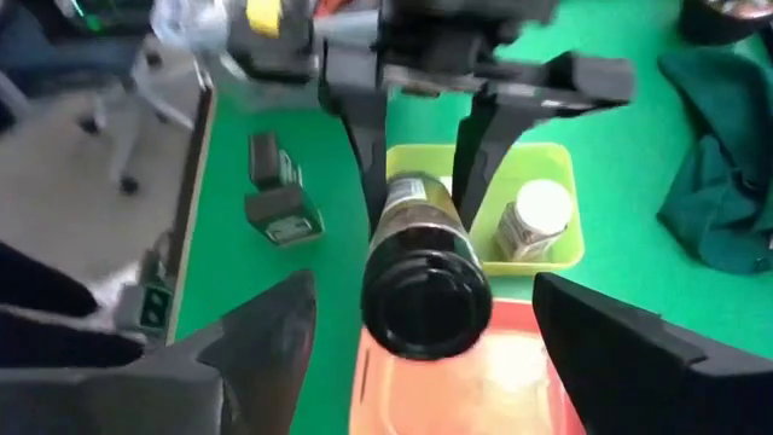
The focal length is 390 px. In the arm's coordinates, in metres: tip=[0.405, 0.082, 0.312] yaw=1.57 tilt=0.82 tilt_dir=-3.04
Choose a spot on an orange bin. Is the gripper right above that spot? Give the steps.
Orange bin: at (489, 392)
Spot straight below the gripper: (428, 302)
Offset right in the image ≈ 0.052 m
Offset up in the image ≈ -0.016 m
Image right, in the arm's axes = (cos(yaw), sin(yaw)) = (cos(1.57), sin(1.57)) = (0.001, 1.000)
Image up, in the arm's axes = (-sin(yaw), cos(yaw)) = (-1.000, 0.001)
Move = offset right × image right + offset up × image up = 0.052 × (0.001, 1.000) + (-0.016) × (-1.000, 0.001) = (0.016, 0.052) m
Target = tip + move = (0.405, 0.082) + (0.016, 0.052) = (0.421, 0.134) m
Distance to move = √(0.016² + 0.052²) = 0.054 m
Lined up (within 0.02 m)? 0.054 ≥ 0.02, so no
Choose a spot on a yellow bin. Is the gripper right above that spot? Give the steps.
Yellow bin: at (535, 161)
Spot straight below the gripper: (428, 302)
Offset right in the image ≈ 0.118 m
Offset up in the image ≈ 0.208 m
Image right, in the arm's axes = (cos(yaw), sin(yaw)) = (cos(1.57), sin(1.57)) = (0.001, 1.000)
Image up, in the arm's axes = (-sin(yaw), cos(yaw)) = (-1.000, 0.001)
Move = offset right × image right + offset up × image up = 0.118 × (0.001, 1.000) + 0.208 × (-1.000, 0.001) = (-0.208, 0.118) m
Target = tip + move = (0.405, 0.082) + (-0.208, 0.118) = (0.197, 0.200) m
Distance to move = √((-0.208)² + 0.118²) = 0.239 m
Lined up (within 0.02 m)? 0.239 ≥ 0.02, so no
